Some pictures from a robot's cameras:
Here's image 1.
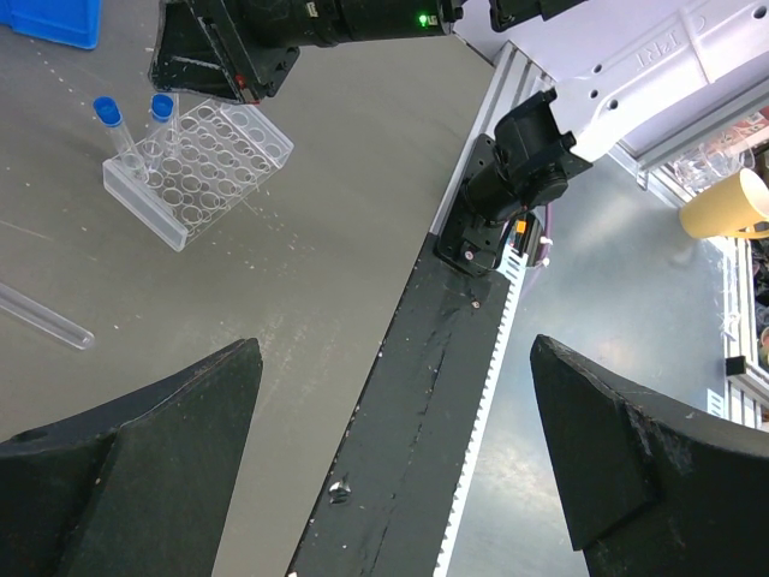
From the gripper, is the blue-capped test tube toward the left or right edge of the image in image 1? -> left
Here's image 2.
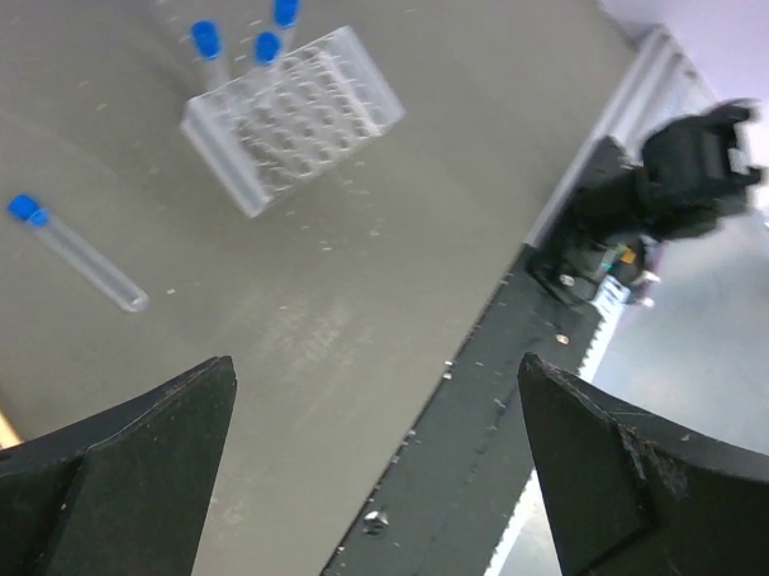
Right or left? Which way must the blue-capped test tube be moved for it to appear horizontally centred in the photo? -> right
